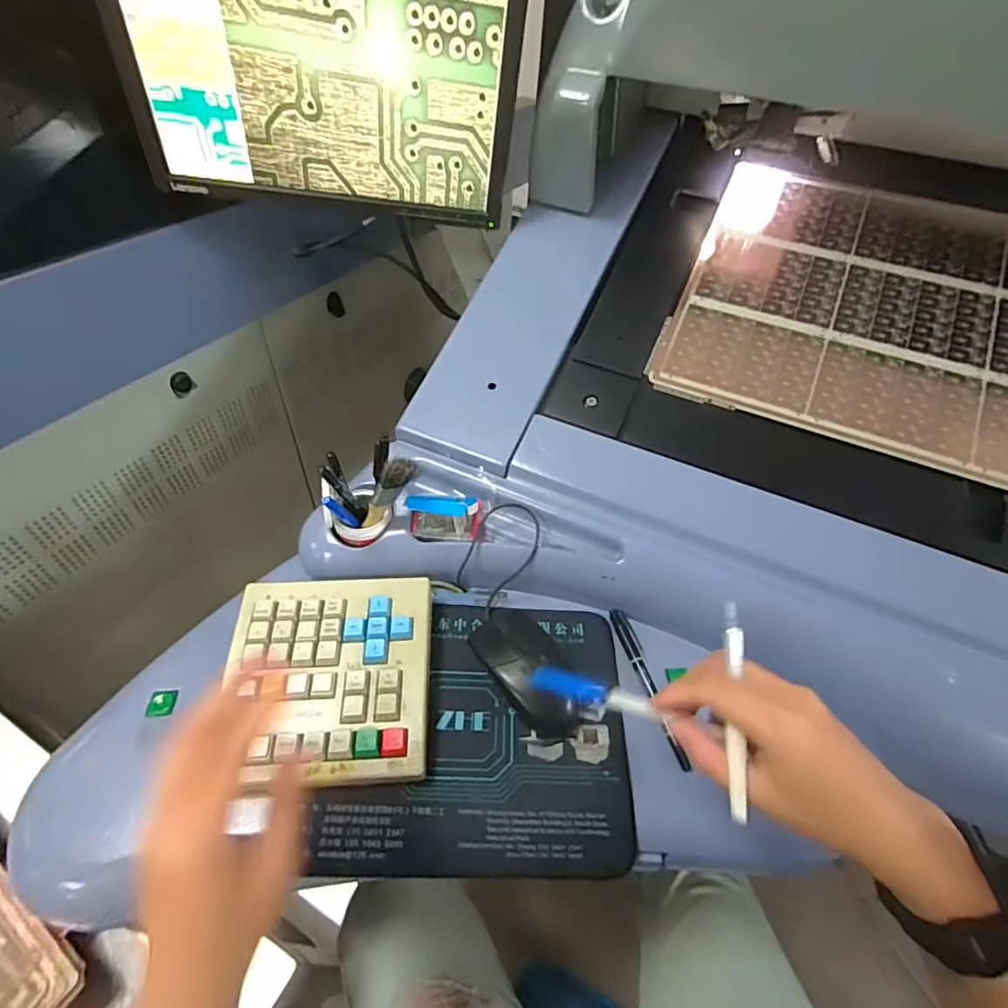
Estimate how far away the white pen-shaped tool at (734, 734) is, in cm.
29.4
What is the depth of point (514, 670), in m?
0.420
